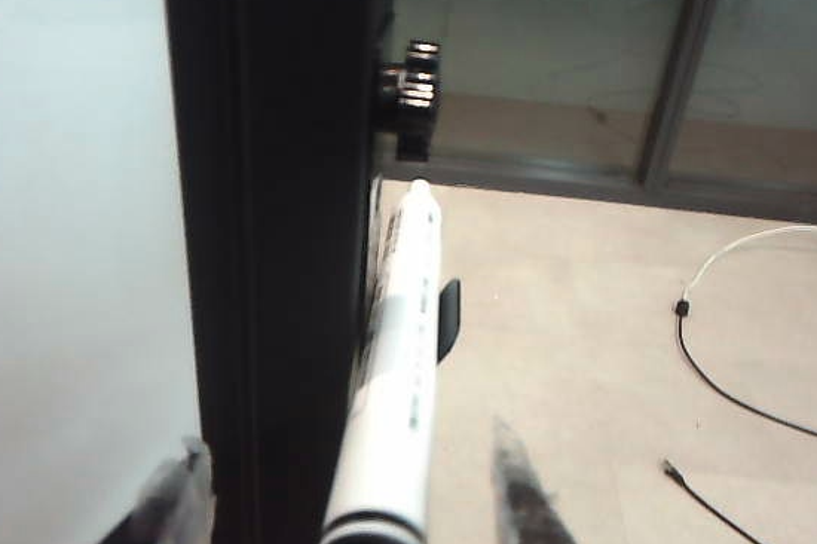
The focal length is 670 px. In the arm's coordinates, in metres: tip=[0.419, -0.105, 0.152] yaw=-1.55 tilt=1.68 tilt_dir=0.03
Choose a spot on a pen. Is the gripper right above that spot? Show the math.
Pen: at (395, 367)
Going straight down, the gripper lands at: (350, 488)
Offset right in the image ~ 0.006 m
Offset up in the image ~ 0.028 m
Image right, in the arm's axes = (cos(yaw), sin(yaw)) = (cos(-1.55), sin(-1.55)) = (0.021, -1.000)
Image up, in the arm's axes = (-sin(yaw), cos(yaw)) = (1.000, 0.021)
Move = offset right * image right + offset up * image up = 0.006 * (0.021, -1.000) + 0.028 * (1.000, 0.021) = (0.028, -0.005) m
Target = tip + move = (0.419, -0.105) + (0.028, -0.005) = (0.447, -0.110) m
Length of the move = sqrt(0.028**2 + (-0.005)**2) = 0.028 m
Lined up (within 0.02 m)? 0.028 >= 0.02, so no
